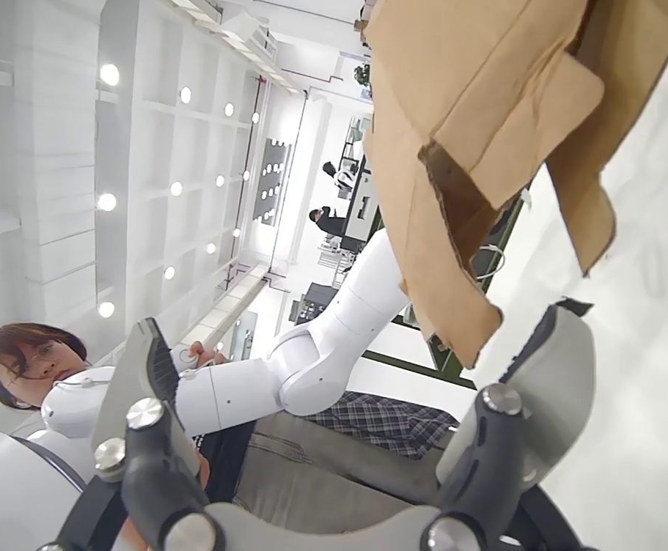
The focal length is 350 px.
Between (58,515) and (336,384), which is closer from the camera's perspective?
(58,515)

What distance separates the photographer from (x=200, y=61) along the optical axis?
5123 mm

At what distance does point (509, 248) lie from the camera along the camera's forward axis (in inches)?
21.02

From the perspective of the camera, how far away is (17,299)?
11.654 ft

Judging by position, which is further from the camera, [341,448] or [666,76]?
[341,448]

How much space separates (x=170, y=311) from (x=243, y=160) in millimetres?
2997

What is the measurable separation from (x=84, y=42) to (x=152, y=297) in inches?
123.43

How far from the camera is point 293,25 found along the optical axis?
4.67 metres

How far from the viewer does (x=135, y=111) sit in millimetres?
4303

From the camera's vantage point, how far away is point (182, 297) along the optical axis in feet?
18.60

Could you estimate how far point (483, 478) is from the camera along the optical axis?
65 millimetres

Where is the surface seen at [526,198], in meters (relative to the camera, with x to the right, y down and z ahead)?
(0.284, -0.116, 0.510)

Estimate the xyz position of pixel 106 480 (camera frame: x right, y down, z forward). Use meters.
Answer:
(-0.050, 0.044, 0.072)

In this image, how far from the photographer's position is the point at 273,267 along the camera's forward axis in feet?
21.54

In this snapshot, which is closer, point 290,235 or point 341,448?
point 341,448

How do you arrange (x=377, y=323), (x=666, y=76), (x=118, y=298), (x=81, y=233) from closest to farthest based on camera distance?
1. (x=666, y=76)
2. (x=377, y=323)
3. (x=81, y=233)
4. (x=118, y=298)

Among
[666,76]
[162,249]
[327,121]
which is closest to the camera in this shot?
[666,76]

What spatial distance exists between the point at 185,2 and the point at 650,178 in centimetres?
536.5

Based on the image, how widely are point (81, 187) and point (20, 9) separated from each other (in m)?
1.72

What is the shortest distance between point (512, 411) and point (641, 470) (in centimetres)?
27.2

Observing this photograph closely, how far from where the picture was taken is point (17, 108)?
339.1cm

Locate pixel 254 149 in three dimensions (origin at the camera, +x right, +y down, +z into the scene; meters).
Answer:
(-1.443, -2.298, 6.425)

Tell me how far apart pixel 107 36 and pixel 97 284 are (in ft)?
9.76
